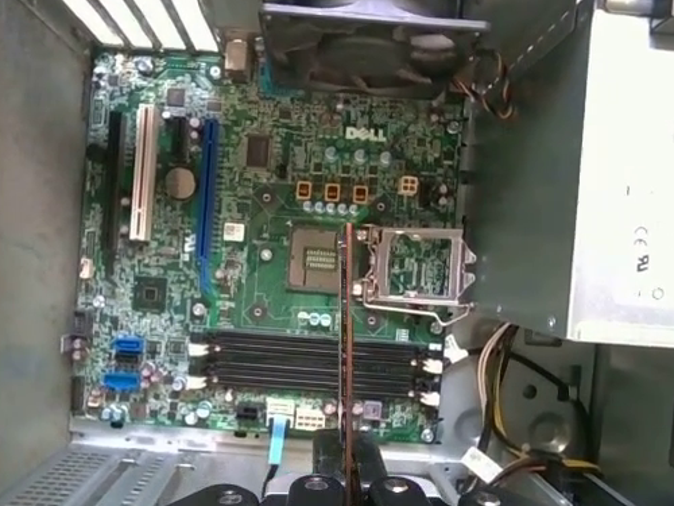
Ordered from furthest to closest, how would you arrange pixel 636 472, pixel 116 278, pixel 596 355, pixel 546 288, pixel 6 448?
pixel 596 355 → pixel 116 278 → pixel 636 472 → pixel 6 448 → pixel 546 288

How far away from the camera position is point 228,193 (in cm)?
34.9

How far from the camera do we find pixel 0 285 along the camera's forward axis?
25.9cm

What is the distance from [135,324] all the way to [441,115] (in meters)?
0.24

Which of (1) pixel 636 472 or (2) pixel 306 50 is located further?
(1) pixel 636 472

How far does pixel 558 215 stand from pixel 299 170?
0.567 feet

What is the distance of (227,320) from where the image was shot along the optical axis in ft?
1.14

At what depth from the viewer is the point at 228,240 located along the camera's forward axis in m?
0.35

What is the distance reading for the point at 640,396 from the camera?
1.025ft

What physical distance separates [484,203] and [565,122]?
0.10 metres

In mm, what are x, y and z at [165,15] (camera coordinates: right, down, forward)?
(-96, -132, 297)

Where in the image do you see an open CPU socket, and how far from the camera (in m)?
(415,263), 0.354 m

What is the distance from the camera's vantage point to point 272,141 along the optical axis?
13.85 inches

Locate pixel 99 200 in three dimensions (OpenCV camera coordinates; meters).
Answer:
(-0.156, -0.035, 0.343)

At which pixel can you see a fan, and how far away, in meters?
(374, 7), 0.214 meters

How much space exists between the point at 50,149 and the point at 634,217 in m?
0.30

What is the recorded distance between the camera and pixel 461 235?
33.3 centimetres

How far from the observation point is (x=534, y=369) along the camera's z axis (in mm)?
365

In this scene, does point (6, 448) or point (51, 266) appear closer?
point (6, 448)
